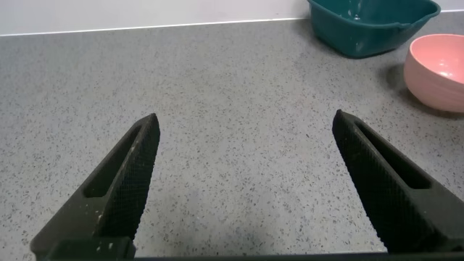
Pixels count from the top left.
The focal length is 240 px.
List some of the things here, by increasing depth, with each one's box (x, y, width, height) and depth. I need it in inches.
pink bowl: [404, 34, 60, 78]; 15.5 in
teal plastic container: [308, 0, 133, 58]; 16.1 in

